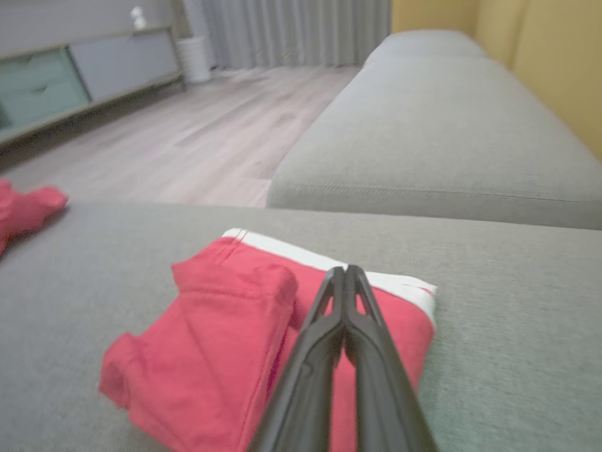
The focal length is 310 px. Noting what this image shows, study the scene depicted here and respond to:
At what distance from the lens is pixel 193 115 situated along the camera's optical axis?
2.221m

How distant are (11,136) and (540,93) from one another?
2.372 meters

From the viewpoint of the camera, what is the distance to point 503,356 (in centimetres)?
16.7

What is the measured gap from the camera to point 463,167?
17.35 inches

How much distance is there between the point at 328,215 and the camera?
0.346 meters

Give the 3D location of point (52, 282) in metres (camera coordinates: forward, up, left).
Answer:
(0.292, -0.050, 0.218)

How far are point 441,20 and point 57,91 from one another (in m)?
2.466

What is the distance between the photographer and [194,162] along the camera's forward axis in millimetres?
1537

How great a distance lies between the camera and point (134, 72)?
7.884 ft

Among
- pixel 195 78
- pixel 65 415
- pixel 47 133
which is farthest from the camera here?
pixel 195 78

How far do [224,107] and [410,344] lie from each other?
8.029 ft

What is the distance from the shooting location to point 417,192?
44.2cm

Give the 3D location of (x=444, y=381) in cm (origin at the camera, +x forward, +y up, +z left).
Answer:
(16.0, -8.8, -8.1)

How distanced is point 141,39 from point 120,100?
1.861 ft

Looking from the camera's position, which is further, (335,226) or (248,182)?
(248,182)

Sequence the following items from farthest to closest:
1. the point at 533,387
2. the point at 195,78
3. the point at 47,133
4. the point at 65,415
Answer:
the point at 195,78 > the point at 47,133 > the point at 65,415 > the point at 533,387

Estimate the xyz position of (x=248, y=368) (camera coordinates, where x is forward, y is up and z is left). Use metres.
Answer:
(0.138, -0.064, 0.023)

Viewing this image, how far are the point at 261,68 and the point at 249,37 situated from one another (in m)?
0.334

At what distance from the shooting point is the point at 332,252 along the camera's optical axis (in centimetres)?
27.2

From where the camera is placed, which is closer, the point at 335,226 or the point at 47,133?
the point at 335,226

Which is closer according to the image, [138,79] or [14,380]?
[14,380]

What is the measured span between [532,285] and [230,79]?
135.12 inches

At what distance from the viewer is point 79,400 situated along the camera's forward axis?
0.188m
